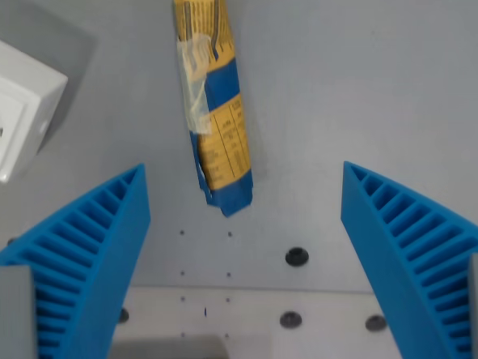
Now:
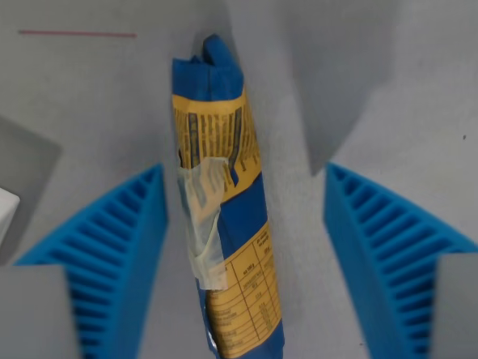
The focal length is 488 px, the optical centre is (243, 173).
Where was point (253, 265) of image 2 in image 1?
[230, 122]
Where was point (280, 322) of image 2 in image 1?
[249, 170]
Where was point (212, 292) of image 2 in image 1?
[201, 137]
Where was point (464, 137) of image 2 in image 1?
[376, 33]
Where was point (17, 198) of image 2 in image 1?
[66, 77]
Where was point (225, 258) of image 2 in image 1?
[210, 111]
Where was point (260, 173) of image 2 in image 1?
[234, 57]
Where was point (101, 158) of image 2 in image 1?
[124, 48]
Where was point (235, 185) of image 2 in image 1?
[216, 60]
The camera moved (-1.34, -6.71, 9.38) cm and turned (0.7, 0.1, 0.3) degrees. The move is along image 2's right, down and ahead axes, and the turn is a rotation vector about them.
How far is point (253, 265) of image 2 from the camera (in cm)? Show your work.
Same point in image 1: (230, 122)
Lens distortion: small
With the camera's turn undone = (230, 122) rotated by (-0.7, -0.1, -0.3) degrees = (229, 128)
Disparity in y = 128 - 265 = -137 px
Pixels from centre = 128 - 173 = -45 px
Depth = (focal length × move down - pixels from centre × move ahead) / disparity = (488 × (-6.71) - (-45) × 9.38) / (-137) = (-3274.48 - (-422.1)) / (-137) = -2852.38 / (-137) = 20.8 cm
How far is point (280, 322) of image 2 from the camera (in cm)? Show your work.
Same point in image 1: (249, 170)
Lens distortion: small
With the camera's turn undone = (249, 170) rotated by (-0.7, -0.1, -0.3) degrees = (248, 176)
Disparity in y = 176 - 322 = -146 px
Pixels from centre = 176 - 173 = 3 px
Depth = (focal length × move down - pixels from centre × move ahead) / disparity = (488 × (-6.71) - 3 × 9.38) / (-146) = (-3274.48 - 28.14) / (-146) = -3302.62 / (-146) = 22.6 cm
